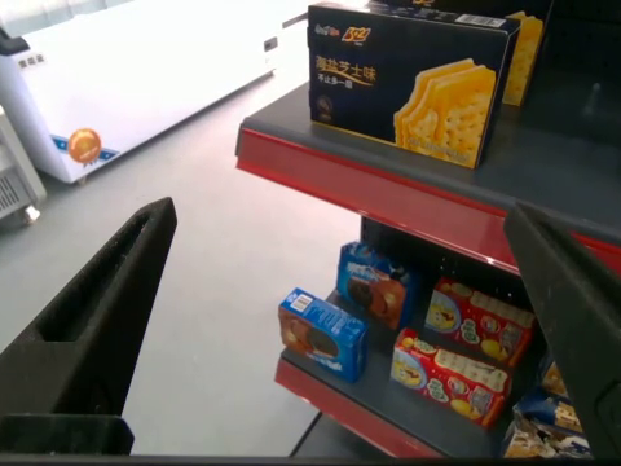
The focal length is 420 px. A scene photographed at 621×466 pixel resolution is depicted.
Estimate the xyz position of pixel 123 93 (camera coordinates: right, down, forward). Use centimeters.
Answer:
(-82.0, -61.2, 185.4)

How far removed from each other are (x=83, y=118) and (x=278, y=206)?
898 mm

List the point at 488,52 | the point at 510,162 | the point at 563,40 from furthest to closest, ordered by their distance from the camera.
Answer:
the point at 563,40, the point at 510,162, the point at 488,52

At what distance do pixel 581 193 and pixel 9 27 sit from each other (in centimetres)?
209.8

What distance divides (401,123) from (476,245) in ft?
0.37

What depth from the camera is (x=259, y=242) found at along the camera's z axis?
4.936ft

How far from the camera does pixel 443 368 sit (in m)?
0.56

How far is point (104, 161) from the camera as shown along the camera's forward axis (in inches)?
73.28

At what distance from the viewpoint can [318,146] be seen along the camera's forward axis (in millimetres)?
361

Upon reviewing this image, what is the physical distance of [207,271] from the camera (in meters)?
1.40

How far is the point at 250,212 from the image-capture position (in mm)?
1634

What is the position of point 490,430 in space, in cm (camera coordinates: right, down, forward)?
(24.1, 26.3, 55.8)

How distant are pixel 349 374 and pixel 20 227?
5.078 feet

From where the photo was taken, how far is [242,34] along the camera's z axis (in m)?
2.34

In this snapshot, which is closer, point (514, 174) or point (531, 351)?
point (514, 174)

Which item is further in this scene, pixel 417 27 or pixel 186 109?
pixel 186 109

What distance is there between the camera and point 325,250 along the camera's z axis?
4.816 feet

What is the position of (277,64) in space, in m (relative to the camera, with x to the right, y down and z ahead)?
(-0.204, -1.062, 2.669)

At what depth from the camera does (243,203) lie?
1678 millimetres

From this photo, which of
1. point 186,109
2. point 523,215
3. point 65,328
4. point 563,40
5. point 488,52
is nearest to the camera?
point 65,328

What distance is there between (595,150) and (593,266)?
1.004 ft

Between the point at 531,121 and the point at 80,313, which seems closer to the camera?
the point at 80,313

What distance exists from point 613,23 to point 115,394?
0.55 m
